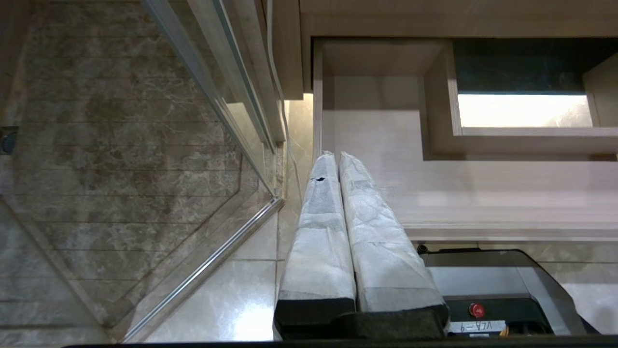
Check which of the point at (29, 104) and the point at (468, 301) is farther from the camera.
=> The point at (29, 104).
The point at (179, 76) and the point at (564, 34): which of them is farther from the lens?
=> The point at (179, 76).
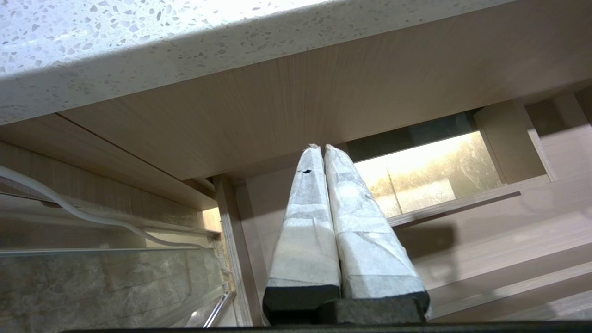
Check which of the point at (249, 289) and the point at (191, 250) is farther from the camera.
=> The point at (191, 250).
The point at (128, 50) and the point at (192, 268): which of them is farther from the lens?
=> The point at (192, 268).
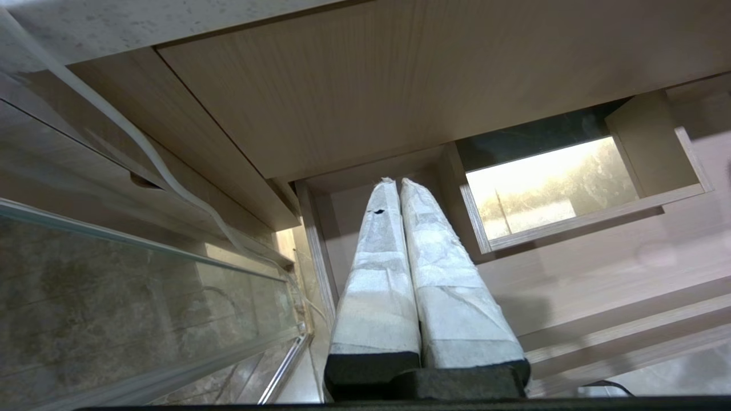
Check which of the point at (170, 286) and the point at (607, 360) is farther from the camera.
=> The point at (607, 360).
The point at (518, 24) and the point at (682, 85): which of them is farther from the lens?
=> The point at (682, 85).
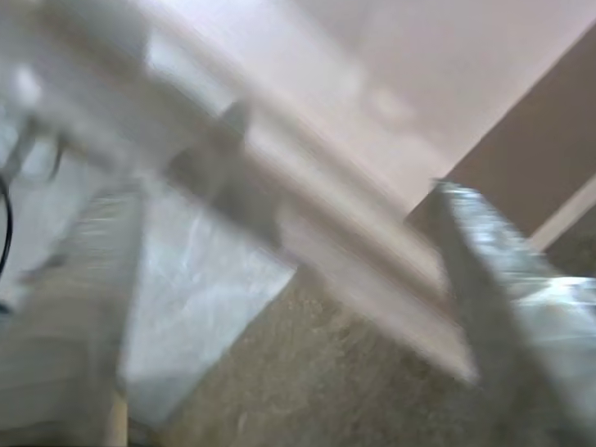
Check which of the point at (266, 57) and the point at (340, 439) is farther from the camera.
=> The point at (340, 439).
The point at (408, 397) and the point at (274, 399): which of them is farther from the lens?
=> The point at (274, 399).
